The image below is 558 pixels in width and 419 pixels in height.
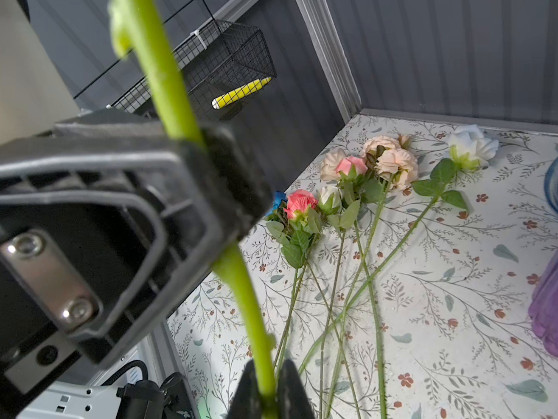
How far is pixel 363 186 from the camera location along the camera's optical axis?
1.873 feet

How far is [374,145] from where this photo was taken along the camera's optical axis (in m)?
0.590

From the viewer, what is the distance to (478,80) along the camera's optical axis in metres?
0.551

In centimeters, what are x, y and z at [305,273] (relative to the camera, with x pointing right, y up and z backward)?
(4.9, -11.7, -55.4)

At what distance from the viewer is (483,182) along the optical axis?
487 mm

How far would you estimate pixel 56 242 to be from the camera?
0.239 ft

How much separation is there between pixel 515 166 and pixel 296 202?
1.239 feet

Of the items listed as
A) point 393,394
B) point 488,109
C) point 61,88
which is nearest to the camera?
point 61,88

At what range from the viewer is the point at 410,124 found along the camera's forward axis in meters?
0.662

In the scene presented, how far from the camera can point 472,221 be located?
0.455m

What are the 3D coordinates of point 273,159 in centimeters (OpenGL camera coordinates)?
(-1.6, 12.5, -76.8)

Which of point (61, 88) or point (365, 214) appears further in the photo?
point (365, 214)

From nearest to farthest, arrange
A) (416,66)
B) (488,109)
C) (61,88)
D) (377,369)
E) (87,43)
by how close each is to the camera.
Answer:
1. (61,88)
2. (377,369)
3. (87,43)
4. (488,109)
5. (416,66)

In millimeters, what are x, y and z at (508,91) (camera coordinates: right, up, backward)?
(411, 199, -526)

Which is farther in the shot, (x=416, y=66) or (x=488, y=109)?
(x=416, y=66)

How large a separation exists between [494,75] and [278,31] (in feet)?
1.462

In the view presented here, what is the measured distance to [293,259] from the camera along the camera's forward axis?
53.1 centimetres

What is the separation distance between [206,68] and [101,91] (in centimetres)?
20.1

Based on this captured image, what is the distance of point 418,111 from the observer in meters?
0.708

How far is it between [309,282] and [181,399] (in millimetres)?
301

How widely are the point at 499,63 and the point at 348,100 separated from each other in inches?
14.68

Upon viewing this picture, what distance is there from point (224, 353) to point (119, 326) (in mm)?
517
